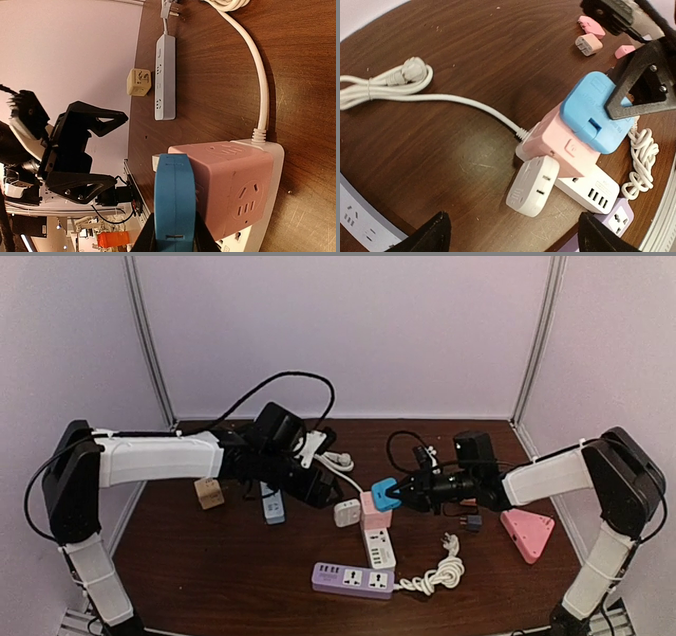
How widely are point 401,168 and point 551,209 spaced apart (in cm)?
20.2

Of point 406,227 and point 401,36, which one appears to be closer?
point 406,227

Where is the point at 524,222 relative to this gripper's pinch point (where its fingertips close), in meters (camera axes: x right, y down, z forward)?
(0.014, 0.063, 0.112)

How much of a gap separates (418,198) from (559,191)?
0.185 meters

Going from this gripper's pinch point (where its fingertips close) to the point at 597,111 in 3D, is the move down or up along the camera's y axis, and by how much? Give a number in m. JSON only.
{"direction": "up", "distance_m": 0.070}

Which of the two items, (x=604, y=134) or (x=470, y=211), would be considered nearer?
(x=604, y=134)

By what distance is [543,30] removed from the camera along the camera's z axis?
315 millimetres

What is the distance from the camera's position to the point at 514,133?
0.237 m

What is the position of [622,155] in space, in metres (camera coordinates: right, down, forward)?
(0.194, 0.043, 0.270)

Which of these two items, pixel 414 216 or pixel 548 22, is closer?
pixel 414 216

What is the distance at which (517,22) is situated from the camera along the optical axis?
307mm

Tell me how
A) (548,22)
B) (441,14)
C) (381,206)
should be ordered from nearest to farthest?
(381,206) < (441,14) < (548,22)

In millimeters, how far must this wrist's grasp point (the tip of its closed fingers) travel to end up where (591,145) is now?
94

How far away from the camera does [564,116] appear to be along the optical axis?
13.9 centimetres

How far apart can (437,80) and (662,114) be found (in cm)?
51.1

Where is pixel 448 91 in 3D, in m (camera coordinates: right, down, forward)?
(-0.090, -0.056, 0.234)

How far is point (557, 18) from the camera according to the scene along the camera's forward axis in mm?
341

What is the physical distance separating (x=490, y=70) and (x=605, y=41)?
31.5cm

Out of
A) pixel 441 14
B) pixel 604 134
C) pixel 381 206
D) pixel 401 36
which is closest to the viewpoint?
pixel 604 134

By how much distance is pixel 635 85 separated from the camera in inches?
6.02

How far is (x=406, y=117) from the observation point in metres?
0.210

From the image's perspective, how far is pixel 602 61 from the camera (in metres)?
0.331

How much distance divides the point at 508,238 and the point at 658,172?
335mm

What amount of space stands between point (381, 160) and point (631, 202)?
1.304 ft

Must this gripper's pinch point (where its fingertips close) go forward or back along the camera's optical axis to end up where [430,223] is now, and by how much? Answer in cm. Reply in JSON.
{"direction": "back", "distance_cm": 1.9}

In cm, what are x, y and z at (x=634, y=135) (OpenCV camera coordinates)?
(22.6, 0.8, 27.4)

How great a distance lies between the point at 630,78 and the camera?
123 mm
